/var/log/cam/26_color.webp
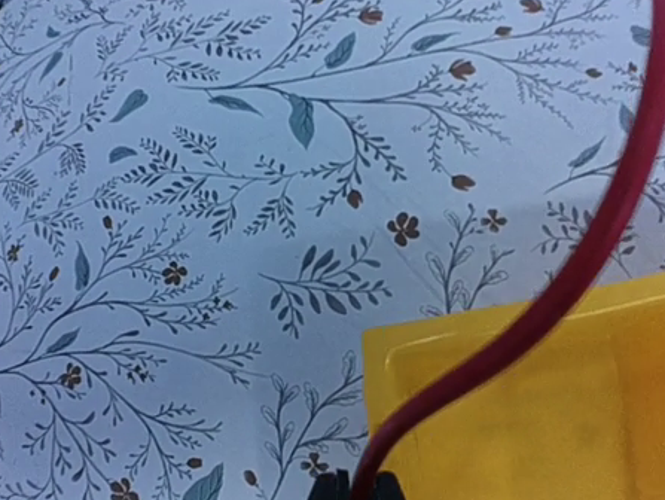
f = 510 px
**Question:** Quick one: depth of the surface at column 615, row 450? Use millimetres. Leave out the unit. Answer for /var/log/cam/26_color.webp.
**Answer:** 195

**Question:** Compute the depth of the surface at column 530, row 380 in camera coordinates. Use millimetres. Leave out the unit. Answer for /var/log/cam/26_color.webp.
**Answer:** 215

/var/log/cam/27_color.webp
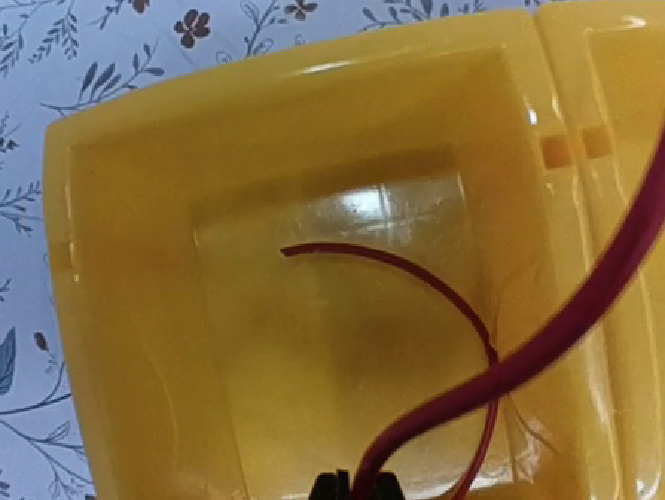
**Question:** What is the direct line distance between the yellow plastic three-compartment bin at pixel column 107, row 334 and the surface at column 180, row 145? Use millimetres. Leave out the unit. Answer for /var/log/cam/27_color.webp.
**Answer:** 50

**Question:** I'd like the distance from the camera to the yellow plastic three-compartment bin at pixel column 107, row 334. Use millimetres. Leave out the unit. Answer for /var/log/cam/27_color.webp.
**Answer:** 109

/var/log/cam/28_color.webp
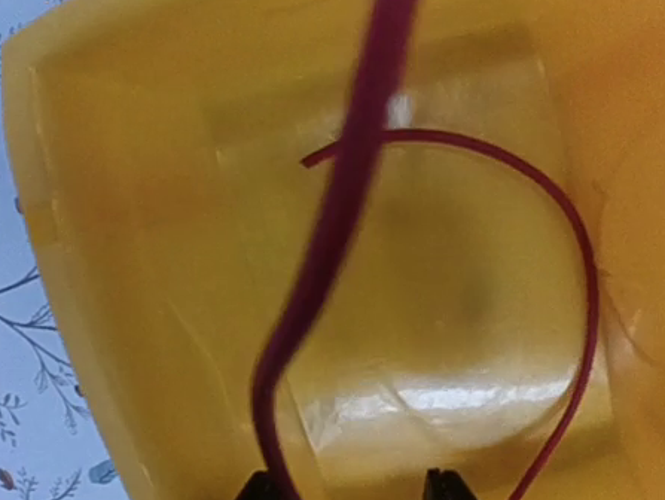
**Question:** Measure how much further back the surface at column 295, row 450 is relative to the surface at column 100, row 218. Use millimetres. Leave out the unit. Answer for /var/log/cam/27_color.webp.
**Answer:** 59

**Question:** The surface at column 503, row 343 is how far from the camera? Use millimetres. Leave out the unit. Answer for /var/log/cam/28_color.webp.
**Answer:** 143

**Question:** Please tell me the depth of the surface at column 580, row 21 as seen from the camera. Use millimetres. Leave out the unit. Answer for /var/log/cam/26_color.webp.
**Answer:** 273

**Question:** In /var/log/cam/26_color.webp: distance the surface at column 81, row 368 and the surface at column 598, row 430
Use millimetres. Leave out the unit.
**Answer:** 277

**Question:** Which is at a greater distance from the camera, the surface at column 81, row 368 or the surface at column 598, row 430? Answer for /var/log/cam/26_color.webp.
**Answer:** surface at column 81, row 368

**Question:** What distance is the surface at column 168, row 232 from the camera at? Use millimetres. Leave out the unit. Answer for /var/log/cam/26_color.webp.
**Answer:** 283

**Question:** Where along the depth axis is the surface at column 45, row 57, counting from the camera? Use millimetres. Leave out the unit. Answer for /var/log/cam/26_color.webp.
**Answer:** 372

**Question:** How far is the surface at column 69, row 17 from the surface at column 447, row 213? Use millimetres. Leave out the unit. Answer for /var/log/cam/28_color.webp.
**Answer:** 107

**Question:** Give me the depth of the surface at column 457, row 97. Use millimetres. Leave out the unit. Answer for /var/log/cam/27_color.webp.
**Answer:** 123

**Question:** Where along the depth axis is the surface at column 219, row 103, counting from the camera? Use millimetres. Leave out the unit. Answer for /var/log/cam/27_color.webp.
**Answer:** 104

